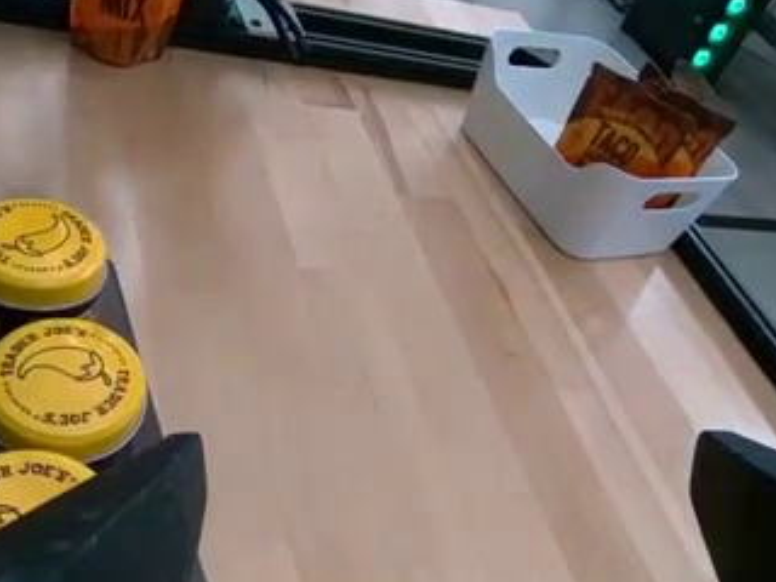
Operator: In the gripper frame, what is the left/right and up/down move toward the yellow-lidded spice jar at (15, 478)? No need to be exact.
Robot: It's 4 in left and 2 in down in the gripper's frame.
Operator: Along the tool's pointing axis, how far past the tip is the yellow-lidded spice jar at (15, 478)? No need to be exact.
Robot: Around 4 in forward.
